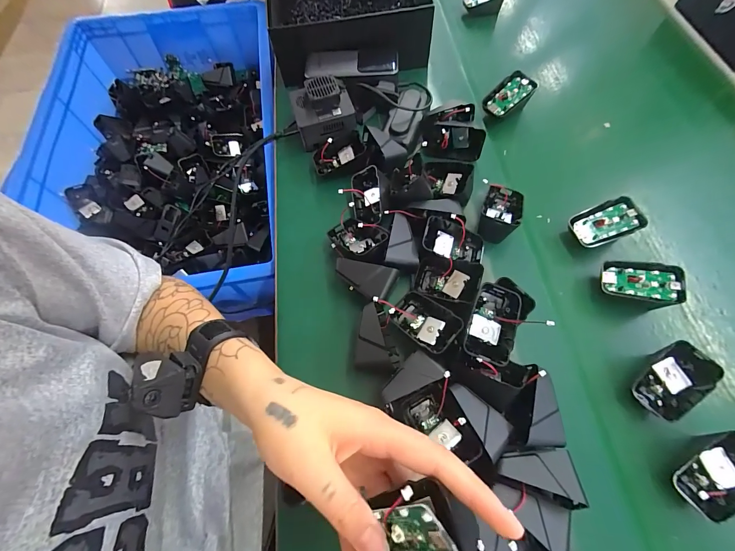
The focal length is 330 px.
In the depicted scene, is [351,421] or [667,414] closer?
[351,421]

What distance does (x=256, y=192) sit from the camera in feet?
1.98

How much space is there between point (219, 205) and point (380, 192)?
342 mm

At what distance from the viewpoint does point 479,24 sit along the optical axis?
617mm

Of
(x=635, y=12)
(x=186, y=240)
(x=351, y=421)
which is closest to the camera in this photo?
(x=351, y=421)

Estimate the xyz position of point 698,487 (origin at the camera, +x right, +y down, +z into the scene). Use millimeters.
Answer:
(284, 182, 284)

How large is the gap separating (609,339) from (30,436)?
0.47 metres

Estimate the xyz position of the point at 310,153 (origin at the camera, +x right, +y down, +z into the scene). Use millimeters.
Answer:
(-78, -169, 458)

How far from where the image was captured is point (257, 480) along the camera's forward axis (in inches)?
14.35

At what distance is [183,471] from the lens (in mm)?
301

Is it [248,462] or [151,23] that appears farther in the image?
[151,23]

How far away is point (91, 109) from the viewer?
661mm

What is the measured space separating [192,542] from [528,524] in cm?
27.6

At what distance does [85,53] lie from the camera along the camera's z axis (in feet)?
2.26

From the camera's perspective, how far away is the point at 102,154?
2.028 feet

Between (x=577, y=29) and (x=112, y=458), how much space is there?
1.62 meters

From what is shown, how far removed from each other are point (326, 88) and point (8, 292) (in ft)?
1.27

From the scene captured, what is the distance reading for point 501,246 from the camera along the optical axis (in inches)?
15.41

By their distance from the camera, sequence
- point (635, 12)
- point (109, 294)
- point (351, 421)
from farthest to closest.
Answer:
point (635, 12) → point (109, 294) → point (351, 421)

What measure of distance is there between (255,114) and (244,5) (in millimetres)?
231

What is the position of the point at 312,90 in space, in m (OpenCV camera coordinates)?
(-0.072, -0.240, 0.430)

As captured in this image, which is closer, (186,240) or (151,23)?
(186,240)

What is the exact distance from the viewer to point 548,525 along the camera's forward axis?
9.80 inches
